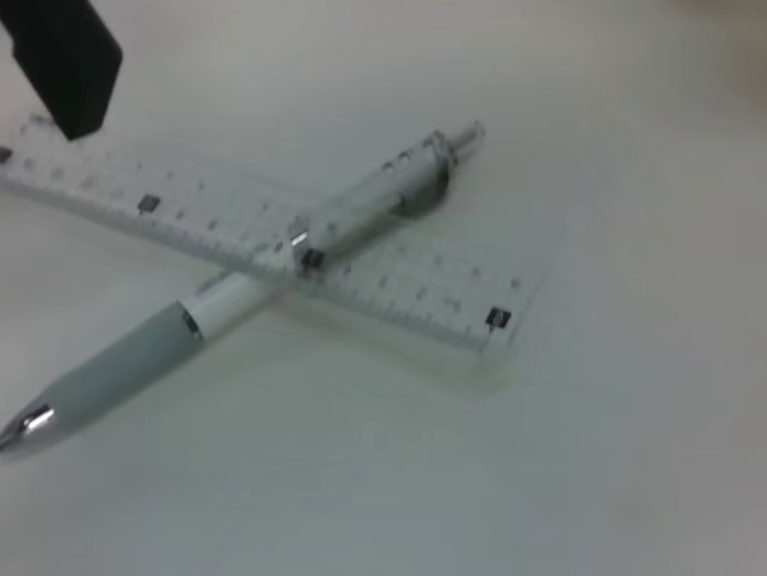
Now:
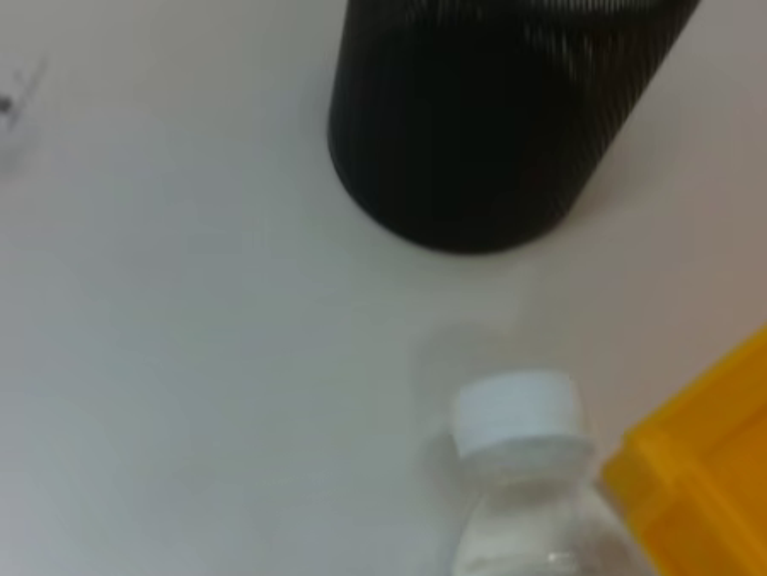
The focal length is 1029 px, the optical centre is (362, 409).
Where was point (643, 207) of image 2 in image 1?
out of view
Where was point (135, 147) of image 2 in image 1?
[641, 370]
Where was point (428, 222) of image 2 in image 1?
out of view
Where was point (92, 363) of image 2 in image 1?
out of view
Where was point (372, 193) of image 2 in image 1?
out of view
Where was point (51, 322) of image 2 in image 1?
out of view
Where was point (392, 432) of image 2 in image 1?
out of view
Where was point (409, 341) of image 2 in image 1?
out of view
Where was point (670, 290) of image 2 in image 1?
out of view
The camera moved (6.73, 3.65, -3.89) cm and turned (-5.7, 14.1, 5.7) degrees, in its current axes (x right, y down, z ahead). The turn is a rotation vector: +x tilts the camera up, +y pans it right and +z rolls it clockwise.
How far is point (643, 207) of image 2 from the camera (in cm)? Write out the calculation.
Match in image 1: out of view, so can't triangulate
Estimated depth ≈ 31.2 cm
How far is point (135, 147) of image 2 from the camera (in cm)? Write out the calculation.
Match in image 1: (641, 370)
Lens distortion: small
Corrected for the turn = (641, 370) rotated by (5.7, -14.1, -5.7) degrees = (373, 255)
Parallax in x = 373 - 135 = 238 px
Pixels from centre = 373 - 362 = 11 px
Depth = (focal length × move right - pixels from centre × move ahead) / parallax = (1029 × 6.73 - 11 × (-3.89)) / 238 = (6925.17 - (-42.79)) / 238 = 6967.96 / 238 = 29.3 cm
